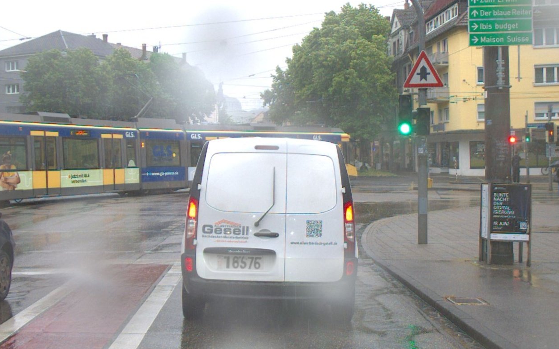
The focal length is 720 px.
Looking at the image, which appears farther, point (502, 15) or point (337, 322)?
point (502, 15)

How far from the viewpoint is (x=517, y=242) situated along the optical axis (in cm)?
1175

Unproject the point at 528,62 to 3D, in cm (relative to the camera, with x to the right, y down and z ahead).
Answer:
(398, -171, 1156)

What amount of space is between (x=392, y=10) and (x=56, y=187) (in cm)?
1967

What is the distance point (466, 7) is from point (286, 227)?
6461mm

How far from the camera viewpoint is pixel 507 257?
38.3ft

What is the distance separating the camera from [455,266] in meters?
11.3

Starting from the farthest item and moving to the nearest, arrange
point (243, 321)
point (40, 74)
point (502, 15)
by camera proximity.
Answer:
point (40, 74) → point (502, 15) → point (243, 321)

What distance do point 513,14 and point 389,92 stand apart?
54.8 meters

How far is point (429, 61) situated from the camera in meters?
14.8

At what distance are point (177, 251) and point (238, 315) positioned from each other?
82 centimetres

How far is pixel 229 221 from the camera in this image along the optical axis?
6848mm

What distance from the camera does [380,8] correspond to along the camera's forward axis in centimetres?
1199

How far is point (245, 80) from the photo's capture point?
6775mm

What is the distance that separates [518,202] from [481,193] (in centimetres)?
58

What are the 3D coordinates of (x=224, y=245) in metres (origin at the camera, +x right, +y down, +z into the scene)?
(-0.52, 0.64, 6.84)

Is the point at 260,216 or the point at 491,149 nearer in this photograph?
the point at 260,216

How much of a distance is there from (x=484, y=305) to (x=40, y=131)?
23.0m

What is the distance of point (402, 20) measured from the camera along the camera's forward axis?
11925mm

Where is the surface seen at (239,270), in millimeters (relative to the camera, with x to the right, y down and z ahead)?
(-375, 859, 6813)

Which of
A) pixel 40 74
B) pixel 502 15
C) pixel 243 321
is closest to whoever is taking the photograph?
pixel 243 321

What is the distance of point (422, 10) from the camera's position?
11906 millimetres

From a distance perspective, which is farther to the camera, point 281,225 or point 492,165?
point 492,165
